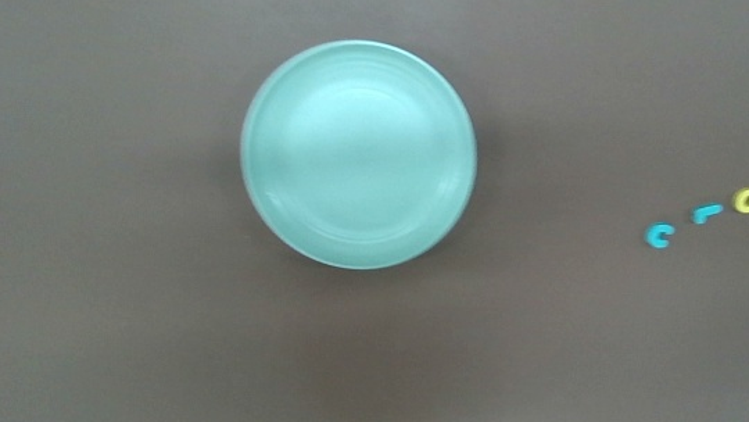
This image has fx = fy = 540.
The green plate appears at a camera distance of 476 millimetres.
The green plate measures 199 millimetres across.
